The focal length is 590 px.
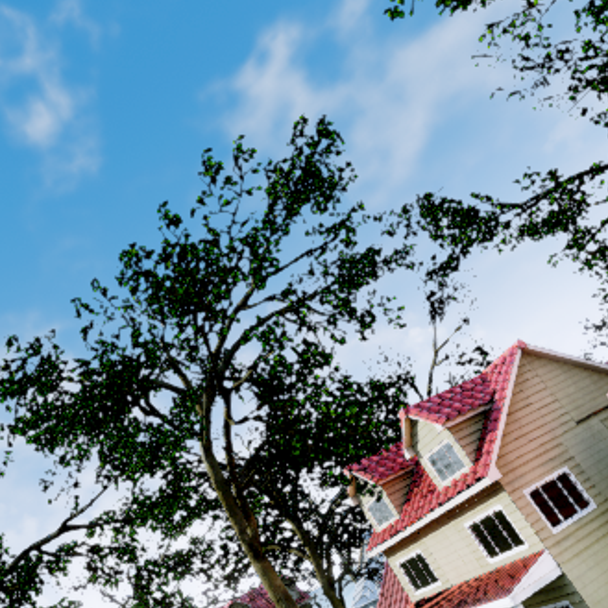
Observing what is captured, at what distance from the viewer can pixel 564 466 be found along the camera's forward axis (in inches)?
733

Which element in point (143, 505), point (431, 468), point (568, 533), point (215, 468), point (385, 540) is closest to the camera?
point (143, 505)

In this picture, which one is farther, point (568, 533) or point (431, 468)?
point (431, 468)

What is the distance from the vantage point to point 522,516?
56.0 ft

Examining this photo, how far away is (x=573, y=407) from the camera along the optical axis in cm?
2031

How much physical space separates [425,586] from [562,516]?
264 inches

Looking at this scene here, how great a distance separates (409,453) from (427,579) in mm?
5390

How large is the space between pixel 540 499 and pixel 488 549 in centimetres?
243

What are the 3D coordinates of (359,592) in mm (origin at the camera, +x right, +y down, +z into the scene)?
(6299, 34011, 66307)

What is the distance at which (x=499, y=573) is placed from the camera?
57.6ft

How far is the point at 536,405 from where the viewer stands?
19.8m

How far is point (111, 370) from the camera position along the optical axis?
1255 inches

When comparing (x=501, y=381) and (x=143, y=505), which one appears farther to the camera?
(x=501, y=381)

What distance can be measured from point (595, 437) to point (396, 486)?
695cm

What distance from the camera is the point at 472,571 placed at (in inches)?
761

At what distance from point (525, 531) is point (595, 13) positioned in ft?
60.6

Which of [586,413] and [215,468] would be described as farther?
[215,468]

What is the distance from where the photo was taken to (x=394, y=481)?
22657 mm

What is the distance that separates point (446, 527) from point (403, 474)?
339 centimetres

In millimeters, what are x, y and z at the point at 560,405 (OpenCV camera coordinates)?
(8230, 3527, 20136)

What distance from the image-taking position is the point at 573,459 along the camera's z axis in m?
18.9

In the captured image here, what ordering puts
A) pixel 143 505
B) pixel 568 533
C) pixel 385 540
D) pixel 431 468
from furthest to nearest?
pixel 385 540
pixel 431 468
pixel 568 533
pixel 143 505

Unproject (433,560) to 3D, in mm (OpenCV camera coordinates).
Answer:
(4554, 9350, 20831)
